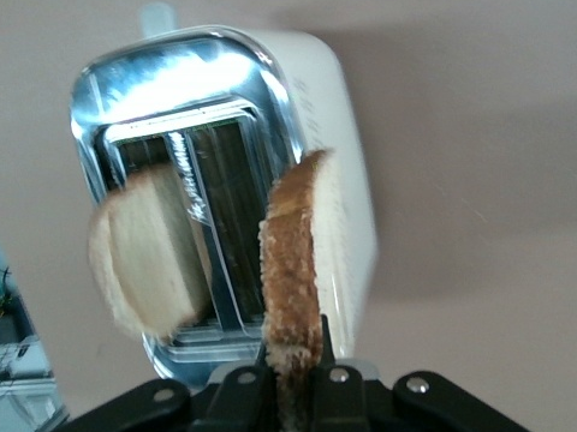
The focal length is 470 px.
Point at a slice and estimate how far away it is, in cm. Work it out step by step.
Position in the image: (143, 258)
Edges: (125, 186), (166, 339)
Size in pixels = √((166 - 125)² + (339 - 186)²) = 158 px
Actual size ≈ 9.9 cm
Distance = focal length · actual size / size in pixels = 470 · 9.9 / 158 = 29.4 cm
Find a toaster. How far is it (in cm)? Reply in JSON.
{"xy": [226, 105], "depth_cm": 26.7}
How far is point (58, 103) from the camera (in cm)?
50.0
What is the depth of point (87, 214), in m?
0.531
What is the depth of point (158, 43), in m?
0.268
